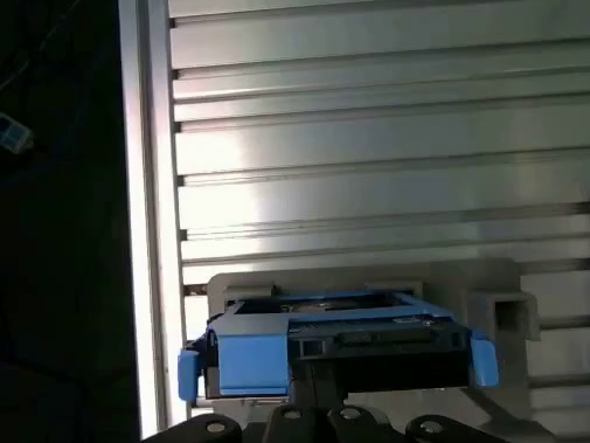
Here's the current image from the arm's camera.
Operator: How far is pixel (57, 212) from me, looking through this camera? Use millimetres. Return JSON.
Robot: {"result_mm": 1165}
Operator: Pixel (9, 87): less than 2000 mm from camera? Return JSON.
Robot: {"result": true}
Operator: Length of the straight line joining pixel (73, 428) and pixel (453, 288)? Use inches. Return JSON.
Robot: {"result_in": 46.3}
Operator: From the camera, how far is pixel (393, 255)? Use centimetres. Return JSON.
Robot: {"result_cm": 33.2}
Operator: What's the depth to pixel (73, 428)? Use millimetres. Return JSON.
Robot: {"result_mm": 1162}
